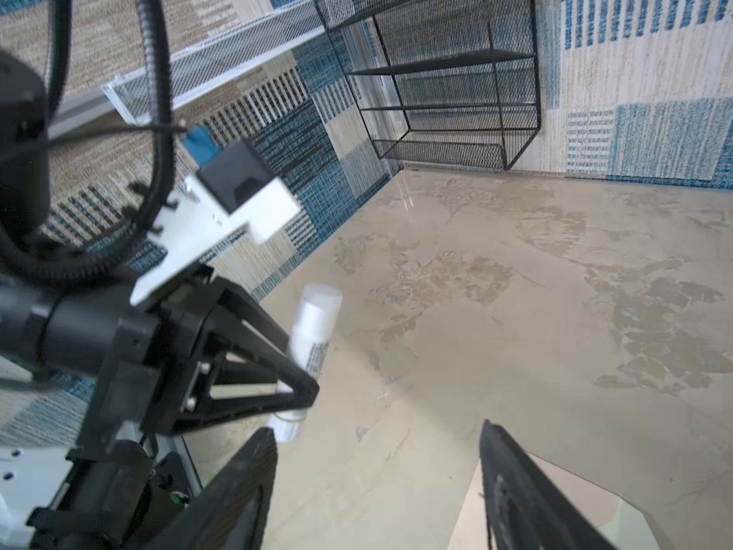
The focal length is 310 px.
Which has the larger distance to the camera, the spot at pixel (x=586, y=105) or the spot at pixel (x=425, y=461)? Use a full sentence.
Of the spot at pixel (x=586, y=105) and the spot at pixel (x=425, y=461), the one farther from the camera is the spot at pixel (x=586, y=105).
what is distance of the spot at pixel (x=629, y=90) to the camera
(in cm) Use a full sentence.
Measured from the camera, the spot at pixel (x=629, y=90) is 44.2 cm away.
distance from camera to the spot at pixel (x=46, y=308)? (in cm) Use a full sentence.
The spot at pixel (x=46, y=308) has a depth from the camera of 14.8 cm.
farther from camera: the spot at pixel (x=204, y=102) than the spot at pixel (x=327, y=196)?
No.
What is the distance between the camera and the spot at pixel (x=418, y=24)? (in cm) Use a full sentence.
The range from the camera to the spot at pixel (x=418, y=24) is 59.1 cm.
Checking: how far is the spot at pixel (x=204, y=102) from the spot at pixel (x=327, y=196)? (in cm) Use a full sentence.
As the crow flies, the spot at pixel (x=204, y=102) to the spot at pixel (x=327, y=196) is 30.9 cm.
